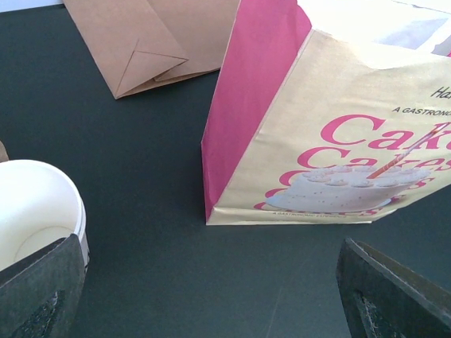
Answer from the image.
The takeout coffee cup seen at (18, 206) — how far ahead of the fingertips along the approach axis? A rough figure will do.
13 cm.
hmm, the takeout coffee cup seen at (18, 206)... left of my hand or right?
Left.
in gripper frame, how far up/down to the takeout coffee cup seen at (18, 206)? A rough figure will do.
Down: 8 cm.
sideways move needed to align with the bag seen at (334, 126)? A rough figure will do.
Right: 7 cm.
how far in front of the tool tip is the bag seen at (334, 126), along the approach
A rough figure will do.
9 cm.
